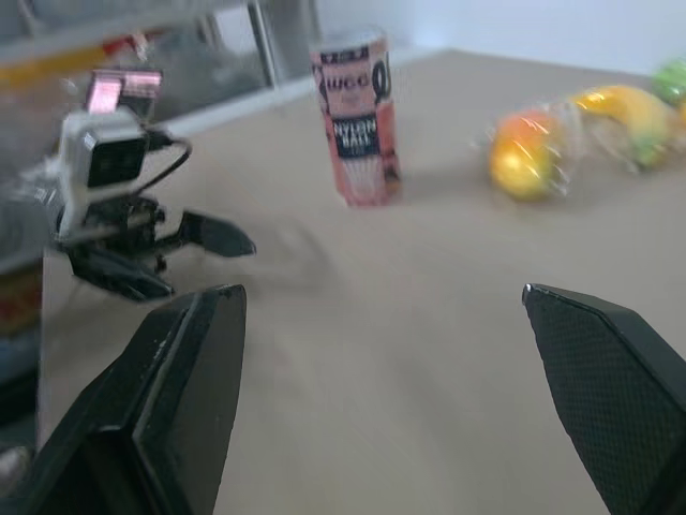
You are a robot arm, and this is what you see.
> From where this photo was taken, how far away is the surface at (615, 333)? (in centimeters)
7.0 centimeters.
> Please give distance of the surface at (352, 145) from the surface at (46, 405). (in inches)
11.8 inches.
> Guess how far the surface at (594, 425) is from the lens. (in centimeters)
7.5 centimeters.
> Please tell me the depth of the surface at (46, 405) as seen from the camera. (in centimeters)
26.9 centimeters.
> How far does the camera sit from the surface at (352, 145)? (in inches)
14.8 inches.
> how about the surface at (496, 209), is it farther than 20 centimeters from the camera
Yes.
